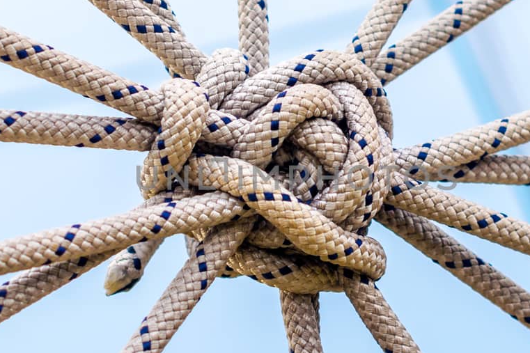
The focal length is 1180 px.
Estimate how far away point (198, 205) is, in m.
0.396
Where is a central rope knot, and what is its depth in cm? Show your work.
Location: (282, 161)
Endpoints: (170, 79), (384, 257)
Size in the image = sqrt((384 - 170)^2 + (257 - 79)^2) = 278 px
True size: about 9.6 cm
Distance = focal length * true size / size in the image = 1180 * 9.6 / 278 = 40.7 cm
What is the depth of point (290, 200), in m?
0.395
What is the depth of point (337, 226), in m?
0.403
